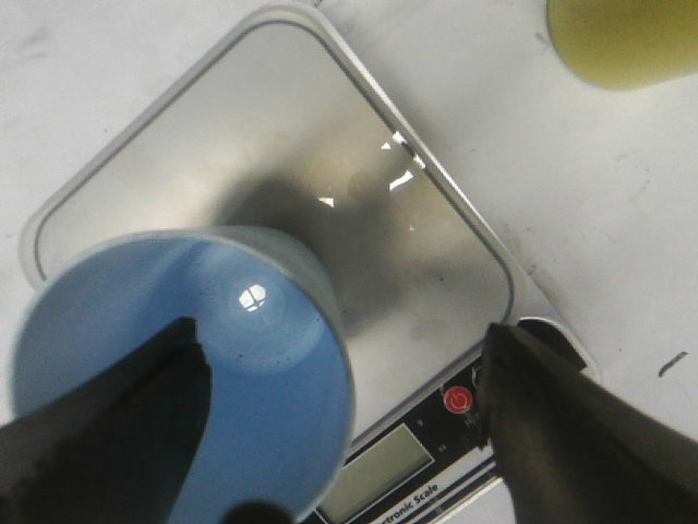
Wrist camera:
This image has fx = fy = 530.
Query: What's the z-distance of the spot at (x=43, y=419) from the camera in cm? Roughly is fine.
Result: Approximately 7 centimetres.
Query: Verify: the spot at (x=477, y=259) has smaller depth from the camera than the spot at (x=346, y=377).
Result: No.
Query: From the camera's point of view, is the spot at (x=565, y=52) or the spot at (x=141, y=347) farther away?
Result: The spot at (x=565, y=52).
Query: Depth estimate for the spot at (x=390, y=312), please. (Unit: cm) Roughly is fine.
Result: Approximately 20 centimetres.
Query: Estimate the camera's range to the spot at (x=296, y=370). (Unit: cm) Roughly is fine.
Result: Approximately 19 centimetres.
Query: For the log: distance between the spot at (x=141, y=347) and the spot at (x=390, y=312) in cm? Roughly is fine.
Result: Approximately 11 centimetres.
